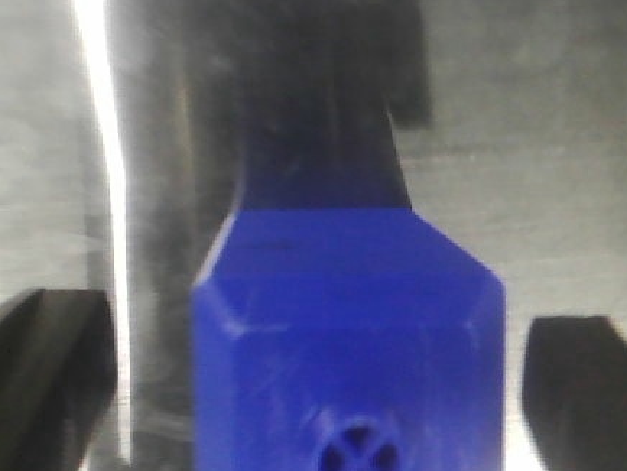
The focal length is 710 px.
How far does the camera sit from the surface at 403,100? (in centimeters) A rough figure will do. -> 15
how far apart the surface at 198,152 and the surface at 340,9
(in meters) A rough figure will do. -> 0.04
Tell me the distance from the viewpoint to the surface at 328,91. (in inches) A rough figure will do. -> 6
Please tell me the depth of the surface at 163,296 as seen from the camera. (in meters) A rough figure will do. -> 0.15
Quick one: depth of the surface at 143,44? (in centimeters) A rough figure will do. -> 15
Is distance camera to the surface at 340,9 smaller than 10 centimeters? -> No
